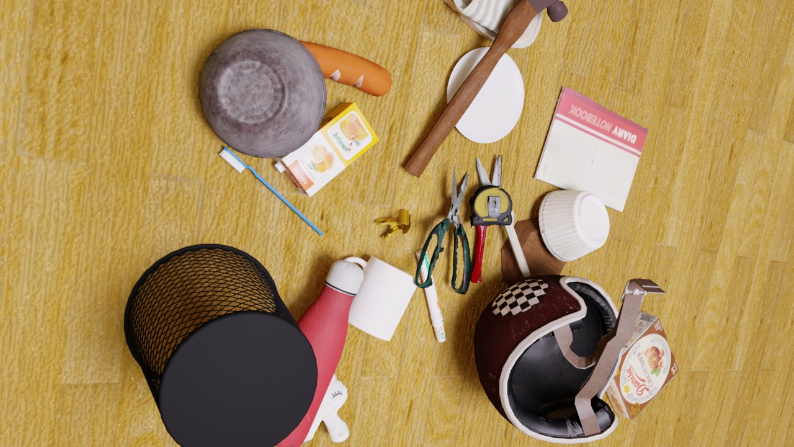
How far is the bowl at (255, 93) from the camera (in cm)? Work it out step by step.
Opposite edges: (262, 28), (262, 157)
Physical size ≈ 14.1 cm
Size in the image = 157 - 28 = 129 px
Focal length ≈ 570 px
Distance = focal length * physical size / size in the image = 570 * 14.1 / 129 = 62.3 cm
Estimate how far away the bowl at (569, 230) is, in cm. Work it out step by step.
Opposite edges: (569, 190), (569, 261)
Physical size ≈ 11.1 cm
Size in the image = 261 - 190 = 71 px
Distance = focal length * physical size / size in the image = 570 * 11.1 / 71 = 89.1 cm
